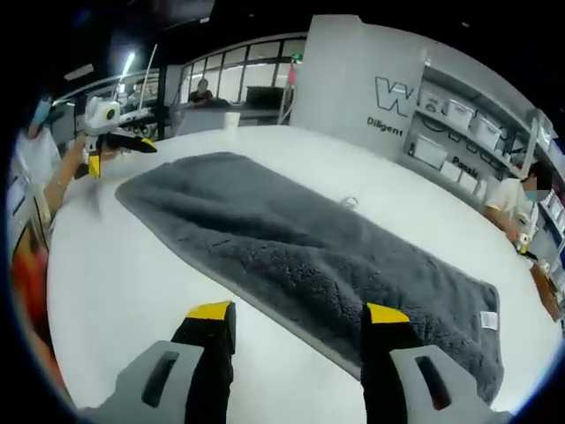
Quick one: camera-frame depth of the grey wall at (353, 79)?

Approximately 1.944 metres.

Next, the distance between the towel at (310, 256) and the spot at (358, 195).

Best guess: 0.247 metres.

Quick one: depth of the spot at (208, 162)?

Its depth is about 0.386 metres.

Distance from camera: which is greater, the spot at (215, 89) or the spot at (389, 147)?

The spot at (215, 89), it's more distant.

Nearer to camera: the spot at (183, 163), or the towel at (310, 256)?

The towel at (310, 256) is nearer the lens.

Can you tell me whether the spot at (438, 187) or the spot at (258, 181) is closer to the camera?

The nearer one is the spot at (258, 181).

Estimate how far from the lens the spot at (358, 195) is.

Looks like 0.388 metres.

